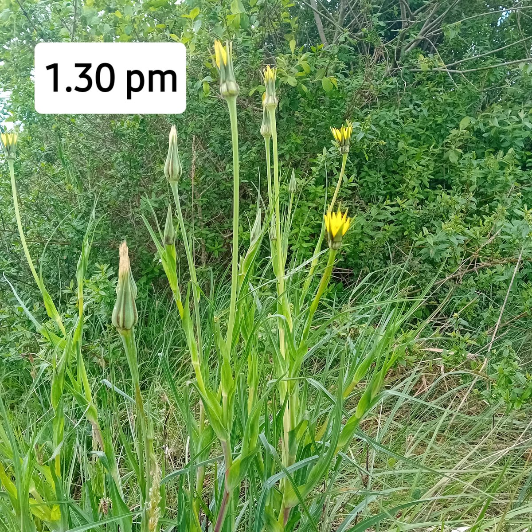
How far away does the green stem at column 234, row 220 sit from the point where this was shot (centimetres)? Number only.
48.7

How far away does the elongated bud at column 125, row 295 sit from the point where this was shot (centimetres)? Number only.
43.0

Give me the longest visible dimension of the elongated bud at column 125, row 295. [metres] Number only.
0.052

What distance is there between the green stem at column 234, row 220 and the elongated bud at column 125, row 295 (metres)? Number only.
0.097

